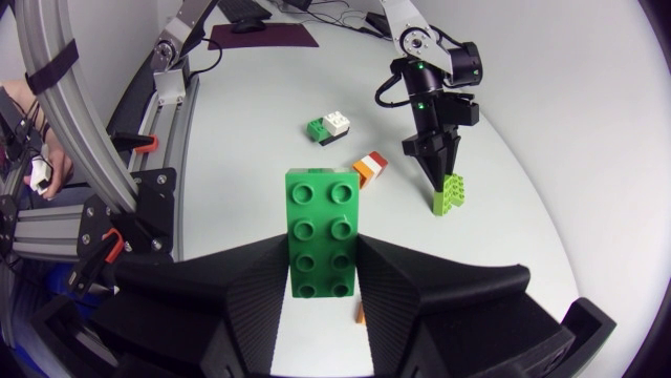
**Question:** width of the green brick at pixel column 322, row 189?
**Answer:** Around 3.0 cm.

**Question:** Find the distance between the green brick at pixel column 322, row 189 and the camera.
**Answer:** Around 10.0 cm.

